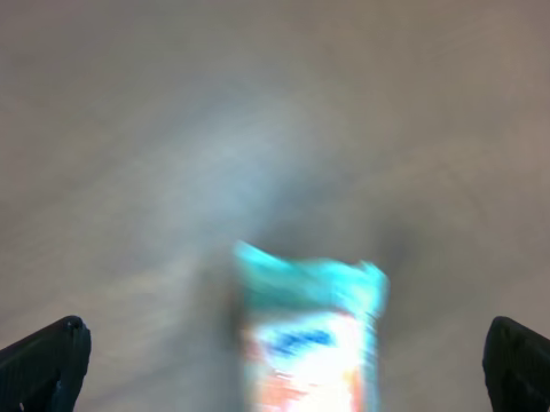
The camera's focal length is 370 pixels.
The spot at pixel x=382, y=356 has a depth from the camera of 30.6 centimeters.
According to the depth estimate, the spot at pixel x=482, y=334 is 31.4 centimeters from the camera.
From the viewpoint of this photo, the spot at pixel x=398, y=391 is 30.3 centimeters away.
